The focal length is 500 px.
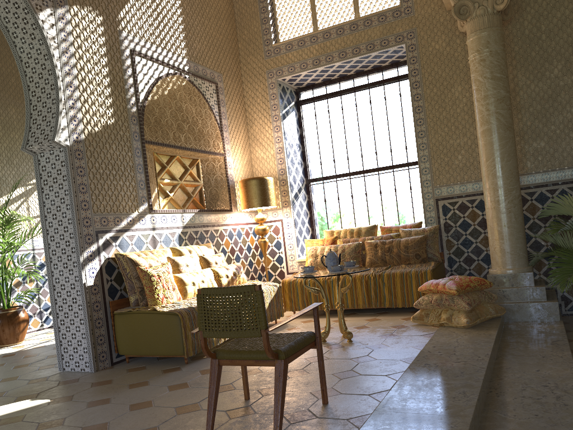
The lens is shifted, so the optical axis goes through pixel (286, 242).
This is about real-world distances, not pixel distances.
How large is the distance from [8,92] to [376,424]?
11.6 metres

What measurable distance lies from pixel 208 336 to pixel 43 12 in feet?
17.3

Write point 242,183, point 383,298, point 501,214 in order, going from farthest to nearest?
point 242,183
point 383,298
point 501,214

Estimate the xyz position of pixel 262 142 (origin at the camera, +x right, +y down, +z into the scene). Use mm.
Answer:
(-543, -2232, 11045)

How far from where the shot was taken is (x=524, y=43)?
863cm

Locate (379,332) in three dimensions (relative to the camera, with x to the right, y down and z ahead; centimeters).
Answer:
(137, 131, 727)

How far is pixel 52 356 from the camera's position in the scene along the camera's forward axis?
8307 mm

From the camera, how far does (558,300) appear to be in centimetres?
864

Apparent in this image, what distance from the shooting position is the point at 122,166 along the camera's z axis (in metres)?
7.62

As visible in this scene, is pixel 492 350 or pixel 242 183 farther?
pixel 242 183

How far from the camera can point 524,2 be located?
28.2ft

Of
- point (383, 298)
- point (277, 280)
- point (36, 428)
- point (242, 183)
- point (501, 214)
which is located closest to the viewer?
point (36, 428)

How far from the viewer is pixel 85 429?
4563 millimetres

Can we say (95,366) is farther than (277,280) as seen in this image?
No

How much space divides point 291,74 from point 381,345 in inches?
258

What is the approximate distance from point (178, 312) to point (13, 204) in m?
7.12

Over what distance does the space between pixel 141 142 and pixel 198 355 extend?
356 centimetres

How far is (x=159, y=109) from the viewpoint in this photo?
335 inches

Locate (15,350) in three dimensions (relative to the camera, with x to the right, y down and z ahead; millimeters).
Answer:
(-5098, 2025, 9336)

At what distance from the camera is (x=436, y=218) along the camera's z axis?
946 centimetres

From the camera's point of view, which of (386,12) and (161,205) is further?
(386,12)

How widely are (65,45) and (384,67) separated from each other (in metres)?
6.52

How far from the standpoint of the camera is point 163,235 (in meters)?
8.31
